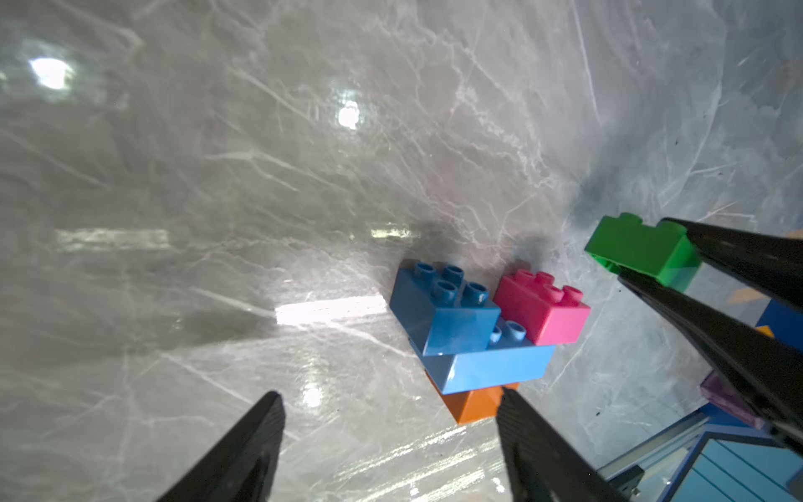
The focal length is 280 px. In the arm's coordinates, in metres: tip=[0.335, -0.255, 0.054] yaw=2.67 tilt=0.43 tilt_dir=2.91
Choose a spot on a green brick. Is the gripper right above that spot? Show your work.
Green brick: pixel (656, 252)
Going straight down, the gripper lands at: (358, 334)
Error right in the picture ≈ 0.118 m
Error up in the picture ≈ 0.037 m
Picture right, in the arm's axes = (cos(yaw), sin(yaw)) = (cos(2.67), sin(2.67)) = (-0.891, 0.454)
Picture up, in the arm's axes = (-sin(yaw), cos(yaw)) = (-0.454, -0.891)
Move = error right × picture right + error up × picture up = 0.118 × (-0.891, 0.454) + 0.037 × (-0.454, -0.891) = (-0.122, 0.021) m
Target = tip + move = (0.335, -0.255) + (-0.122, 0.021) = (0.213, -0.234) m
Length of the move = √((-0.122)² + 0.021²) = 0.124 m
Lined up (within 0.02 m)? 0.124 ≥ 0.02, so no
